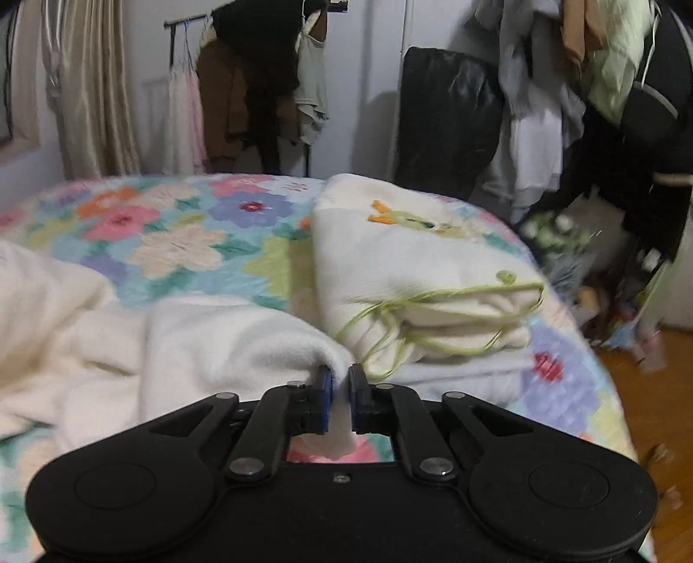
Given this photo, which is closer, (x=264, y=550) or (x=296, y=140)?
(x=264, y=550)

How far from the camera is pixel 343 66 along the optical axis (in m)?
1.00

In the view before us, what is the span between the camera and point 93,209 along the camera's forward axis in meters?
0.54

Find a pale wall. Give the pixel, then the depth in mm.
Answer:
[364, 56], 975 mm

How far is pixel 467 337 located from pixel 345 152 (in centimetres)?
117.0

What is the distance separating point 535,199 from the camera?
2.949ft

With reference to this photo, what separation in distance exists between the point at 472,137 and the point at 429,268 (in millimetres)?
823

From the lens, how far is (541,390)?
24.6cm

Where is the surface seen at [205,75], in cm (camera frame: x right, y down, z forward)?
(-43.2, -71.4, 77.4)

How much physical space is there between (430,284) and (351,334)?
0.209 ft

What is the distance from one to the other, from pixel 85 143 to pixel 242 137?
73.8cm

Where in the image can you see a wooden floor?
(654, 399)

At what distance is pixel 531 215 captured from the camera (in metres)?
1.04

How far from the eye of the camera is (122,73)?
912mm

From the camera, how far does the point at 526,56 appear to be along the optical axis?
2.038ft

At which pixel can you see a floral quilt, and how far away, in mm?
(173, 243), 428 mm

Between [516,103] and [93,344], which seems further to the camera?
[516,103]

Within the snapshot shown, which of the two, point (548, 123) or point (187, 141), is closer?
point (548, 123)

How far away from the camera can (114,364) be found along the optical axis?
0.583ft

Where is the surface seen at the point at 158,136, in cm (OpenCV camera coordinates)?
(-85.3, -76.8, 119.4)
